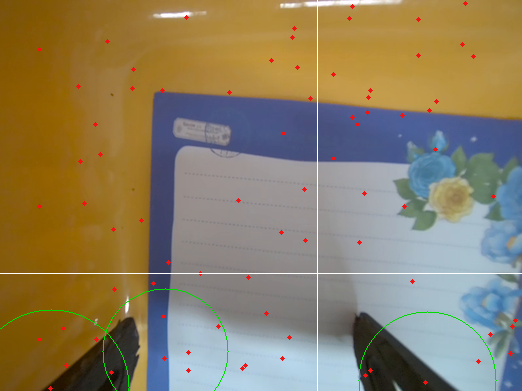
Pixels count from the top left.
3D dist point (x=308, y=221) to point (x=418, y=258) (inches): 1.8
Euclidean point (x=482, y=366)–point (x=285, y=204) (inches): 4.3
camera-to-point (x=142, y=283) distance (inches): 3.8
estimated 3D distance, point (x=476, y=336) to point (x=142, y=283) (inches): 5.8
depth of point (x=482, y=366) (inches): 4.0
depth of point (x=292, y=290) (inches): 3.8
